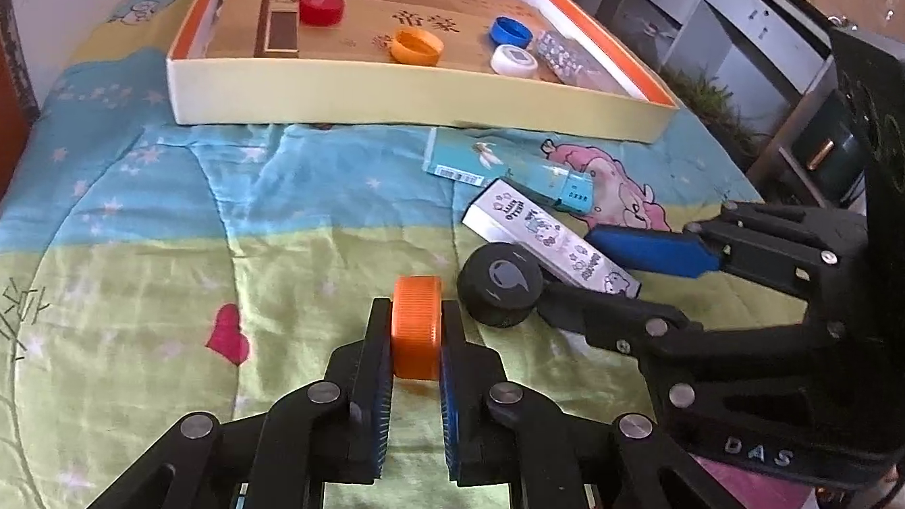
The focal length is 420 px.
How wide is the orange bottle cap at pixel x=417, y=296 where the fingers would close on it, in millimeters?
13 mm
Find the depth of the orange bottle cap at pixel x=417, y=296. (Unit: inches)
4.3 in
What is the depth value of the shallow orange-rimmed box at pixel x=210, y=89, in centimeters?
15.3 cm
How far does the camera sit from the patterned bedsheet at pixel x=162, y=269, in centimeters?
11.8 cm
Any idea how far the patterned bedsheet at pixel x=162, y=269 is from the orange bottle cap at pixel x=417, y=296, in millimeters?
85 mm
